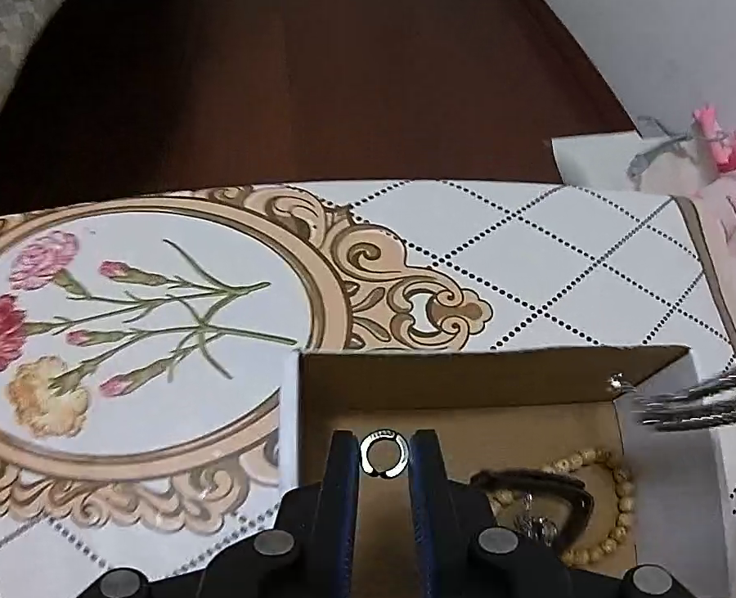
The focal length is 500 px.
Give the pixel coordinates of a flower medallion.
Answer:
(114, 331)

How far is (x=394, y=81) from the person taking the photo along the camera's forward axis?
3.411 ft

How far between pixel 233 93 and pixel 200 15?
37.2 centimetres

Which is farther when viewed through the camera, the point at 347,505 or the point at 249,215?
the point at 249,215

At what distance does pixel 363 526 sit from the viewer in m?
0.210

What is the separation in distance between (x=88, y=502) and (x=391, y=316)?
18.0 centimetres

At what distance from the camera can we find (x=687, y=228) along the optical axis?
32.6 centimetres

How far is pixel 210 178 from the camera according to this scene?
2.815 ft

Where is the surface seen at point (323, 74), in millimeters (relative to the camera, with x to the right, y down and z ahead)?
(-99, -495, 1026)

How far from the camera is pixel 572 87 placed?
1130mm

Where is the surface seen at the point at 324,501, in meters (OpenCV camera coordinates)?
(-0.009, 0.041, 0.096)

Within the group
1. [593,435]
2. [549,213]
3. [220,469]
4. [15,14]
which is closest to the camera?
[220,469]

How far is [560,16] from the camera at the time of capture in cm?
114.1

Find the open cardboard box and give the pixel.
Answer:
(311,405)

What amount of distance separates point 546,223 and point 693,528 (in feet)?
0.664

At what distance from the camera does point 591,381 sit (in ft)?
0.715

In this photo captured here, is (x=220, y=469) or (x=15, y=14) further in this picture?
(x=15, y=14)

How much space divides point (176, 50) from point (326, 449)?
1.133 m

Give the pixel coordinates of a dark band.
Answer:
[540, 483]

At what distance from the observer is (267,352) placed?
24.5 cm
